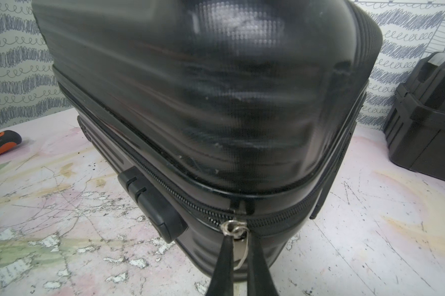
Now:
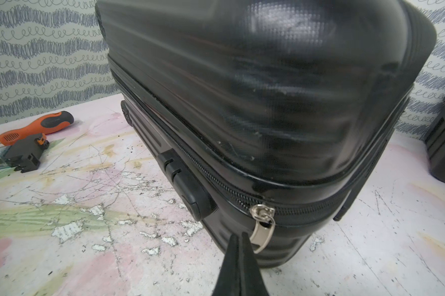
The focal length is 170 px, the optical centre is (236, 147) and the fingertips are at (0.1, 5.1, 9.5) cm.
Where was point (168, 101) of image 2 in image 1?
[122, 114]
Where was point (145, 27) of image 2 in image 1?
[87, 33]
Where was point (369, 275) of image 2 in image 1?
[343, 264]
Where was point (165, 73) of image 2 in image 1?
[114, 83]
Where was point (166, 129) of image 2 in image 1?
[123, 146]
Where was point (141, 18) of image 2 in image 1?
[81, 22]
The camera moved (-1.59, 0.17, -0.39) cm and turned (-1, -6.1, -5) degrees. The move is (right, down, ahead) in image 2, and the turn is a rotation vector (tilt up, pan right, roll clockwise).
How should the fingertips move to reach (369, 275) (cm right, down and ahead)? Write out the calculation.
In image 1: (343, 264)
Lens distortion: small
Corrected for the turn = (343, 264) rotated by (1, 6.1, 5) degrees = (357, 278)
Parallax in x = 357 - 369 = -12 px
Pixels from centre = 357 - 236 = 121 px
Depth = (focal length × move right - pixels from centre × move ahead) / parallax = (170 × (-1.59) - 121 × (-0.39)) / (-12) = (-270.3 - (-47.19)) / (-12) = -223.11 / (-12) = 18.6 cm
Right of the camera ≈ 14.7 cm
Down from the camera ≈ 13.2 cm
From the fingertips = (right, down, depth) - fingertips = (14.7, 13.2, 18.6) - (0.1, 5.1, 9.5) = (14.6, 8.1, 9.1) cm
If I closed now, would that point be between the fingertips? no
